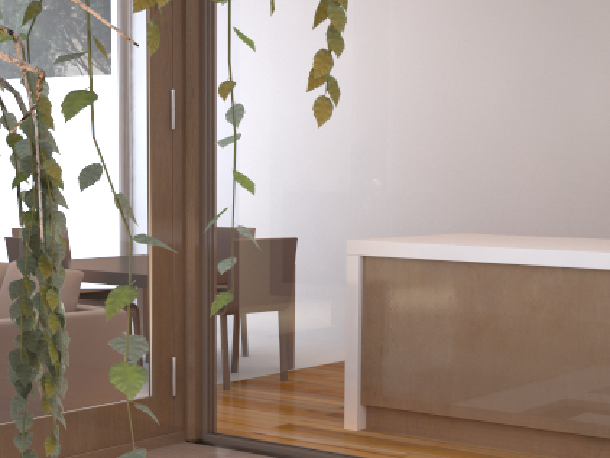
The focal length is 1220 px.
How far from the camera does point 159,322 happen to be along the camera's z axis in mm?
4668

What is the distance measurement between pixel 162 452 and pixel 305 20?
1643 millimetres

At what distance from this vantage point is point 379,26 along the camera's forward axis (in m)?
4.19

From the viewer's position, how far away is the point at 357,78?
4255 millimetres

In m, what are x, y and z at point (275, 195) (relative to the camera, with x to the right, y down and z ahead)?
(-0.10, -0.12, 4.52)

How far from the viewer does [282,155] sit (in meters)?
4.50

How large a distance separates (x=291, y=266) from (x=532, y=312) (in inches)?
40.5

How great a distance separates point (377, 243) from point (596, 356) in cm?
92

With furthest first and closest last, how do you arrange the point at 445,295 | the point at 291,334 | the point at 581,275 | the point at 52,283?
1. the point at 291,334
2. the point at 445,295
3. the point at 581,275
4. the point at 52,283

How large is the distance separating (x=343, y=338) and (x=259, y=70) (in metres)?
1.03

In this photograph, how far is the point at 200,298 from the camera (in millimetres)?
4766

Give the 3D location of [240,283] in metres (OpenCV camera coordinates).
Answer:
(-0.23, 0.21, 4.65)

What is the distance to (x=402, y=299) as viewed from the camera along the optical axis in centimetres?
415

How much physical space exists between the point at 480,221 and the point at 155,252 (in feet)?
4.32

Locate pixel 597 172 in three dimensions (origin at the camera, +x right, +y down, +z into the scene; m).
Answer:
(0.88, -0.18, 3.64)

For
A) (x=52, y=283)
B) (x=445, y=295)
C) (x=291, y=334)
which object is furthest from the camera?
(x=291, y=334)

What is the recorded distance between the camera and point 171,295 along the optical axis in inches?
185

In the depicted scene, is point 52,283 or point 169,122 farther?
point 169,122

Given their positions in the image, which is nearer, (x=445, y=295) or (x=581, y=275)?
(x=581, y=275)

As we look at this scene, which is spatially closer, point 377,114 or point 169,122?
point 377,114

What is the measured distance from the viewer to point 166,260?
469 cm

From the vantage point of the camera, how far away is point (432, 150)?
4052 mm

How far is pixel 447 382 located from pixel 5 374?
57.1 inches
